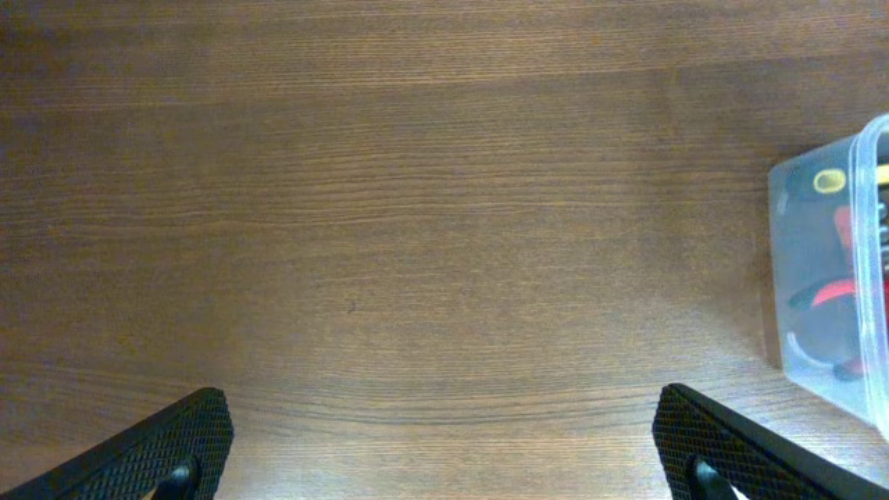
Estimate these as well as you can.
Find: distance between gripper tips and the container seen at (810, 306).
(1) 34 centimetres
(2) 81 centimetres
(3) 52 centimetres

1

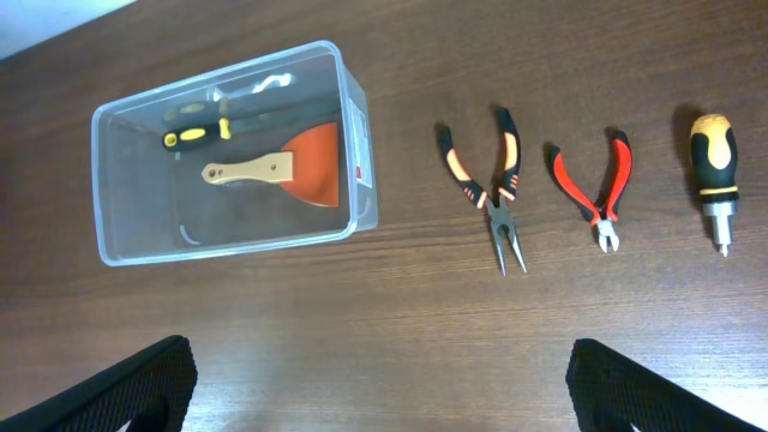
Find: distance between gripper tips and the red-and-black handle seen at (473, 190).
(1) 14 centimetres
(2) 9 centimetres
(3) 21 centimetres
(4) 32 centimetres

4

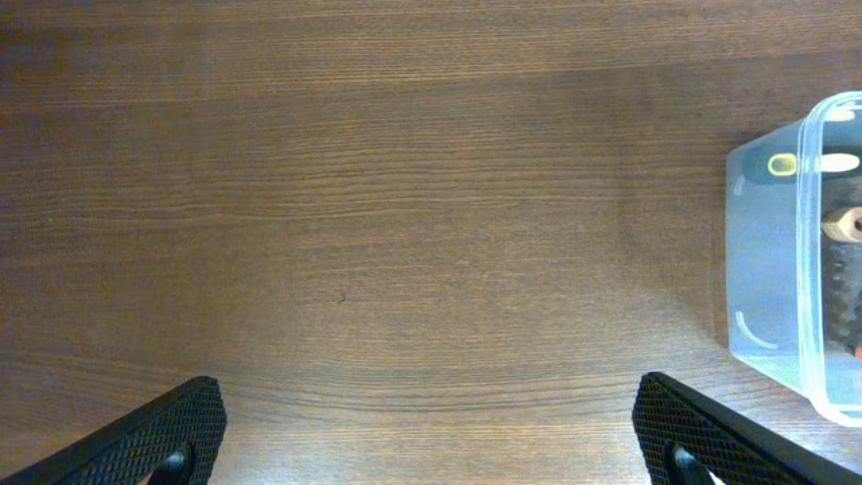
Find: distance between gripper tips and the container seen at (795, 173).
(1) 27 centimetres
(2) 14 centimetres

1

